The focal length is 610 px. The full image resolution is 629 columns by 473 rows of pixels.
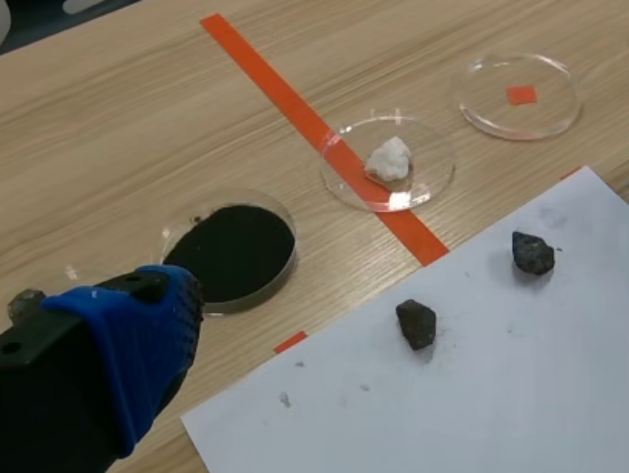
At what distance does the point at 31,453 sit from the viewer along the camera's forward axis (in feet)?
0.255

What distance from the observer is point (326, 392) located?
0.317 m

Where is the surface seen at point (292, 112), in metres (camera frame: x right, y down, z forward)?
(-0.015, -0.091, 0.461)

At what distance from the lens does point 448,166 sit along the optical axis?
409 mm

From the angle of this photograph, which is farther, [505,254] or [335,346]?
[505,254]

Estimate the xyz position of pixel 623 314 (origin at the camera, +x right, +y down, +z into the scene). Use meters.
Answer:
(0.175, 0.043, 0.324)

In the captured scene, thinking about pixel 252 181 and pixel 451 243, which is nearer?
pixel 451 243

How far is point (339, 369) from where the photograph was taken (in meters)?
0.324

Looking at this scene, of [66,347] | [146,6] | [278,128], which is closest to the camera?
[66,347]

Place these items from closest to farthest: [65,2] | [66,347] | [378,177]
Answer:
[66,347] < [378,177] < [65,2]

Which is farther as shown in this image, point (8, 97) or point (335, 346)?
point (8, 97)

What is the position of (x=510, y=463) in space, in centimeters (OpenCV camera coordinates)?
(9.6, 11.2, 28.1)

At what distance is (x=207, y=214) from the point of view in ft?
1.332

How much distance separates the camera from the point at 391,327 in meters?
0.337

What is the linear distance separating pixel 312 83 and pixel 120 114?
0.479ft

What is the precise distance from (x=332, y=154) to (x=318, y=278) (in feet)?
0.342

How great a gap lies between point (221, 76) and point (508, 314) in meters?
0.298

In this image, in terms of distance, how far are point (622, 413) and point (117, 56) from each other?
1.515ft

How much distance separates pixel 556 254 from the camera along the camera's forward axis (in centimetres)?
35.5

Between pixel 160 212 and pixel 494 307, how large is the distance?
0.225 meters

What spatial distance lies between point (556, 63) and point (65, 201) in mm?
374

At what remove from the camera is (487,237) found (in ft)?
1.208

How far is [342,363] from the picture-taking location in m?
0.326
